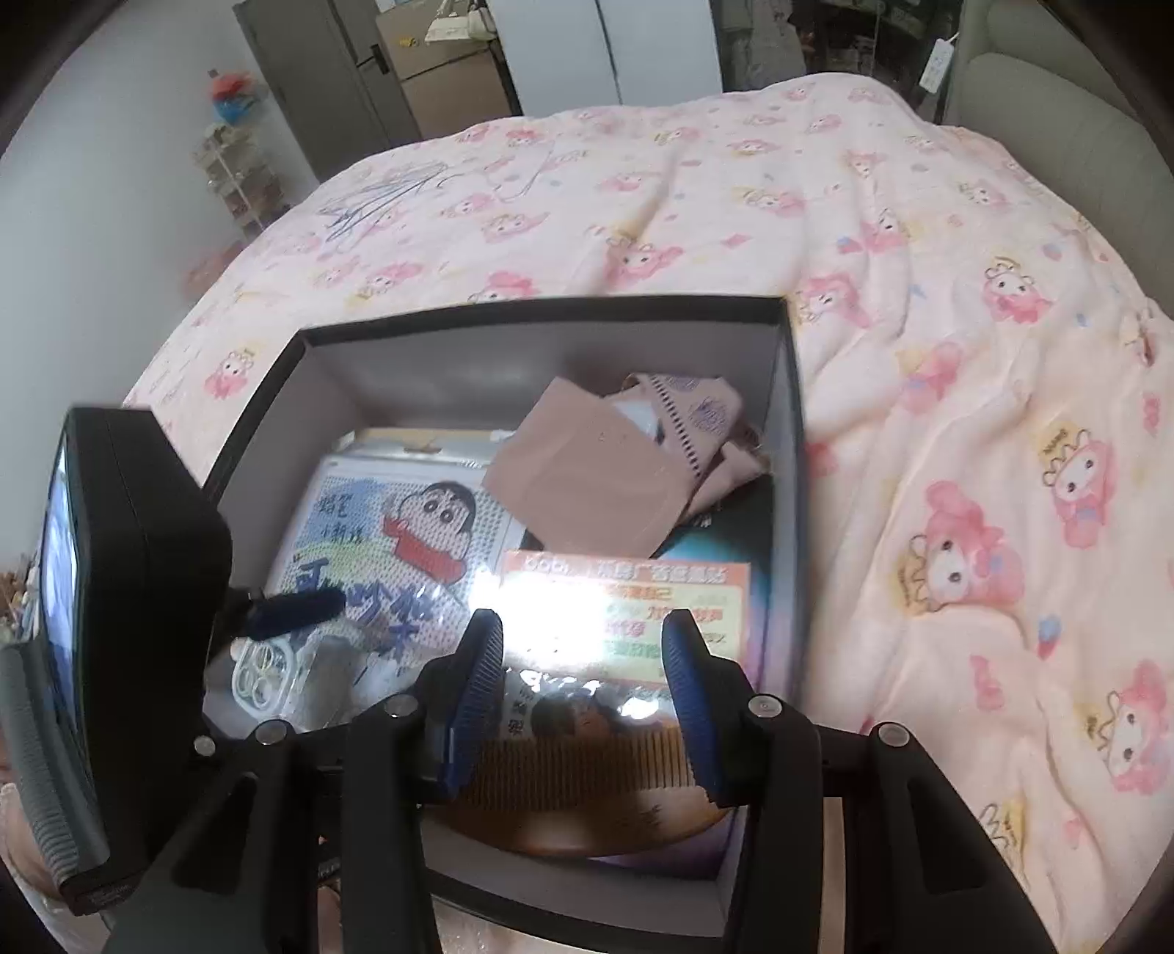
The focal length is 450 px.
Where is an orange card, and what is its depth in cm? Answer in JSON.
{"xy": [632, 602], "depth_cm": 18.1}
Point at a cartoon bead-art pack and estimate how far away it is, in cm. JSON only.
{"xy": [397, 544], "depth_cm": 22.4}
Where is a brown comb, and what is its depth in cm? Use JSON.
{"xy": [588, 778], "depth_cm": 15.0}
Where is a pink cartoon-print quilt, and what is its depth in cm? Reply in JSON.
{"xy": [918, 368], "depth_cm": 23.9}
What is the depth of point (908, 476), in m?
0.206
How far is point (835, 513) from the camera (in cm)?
21.5
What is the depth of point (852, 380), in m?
0.250
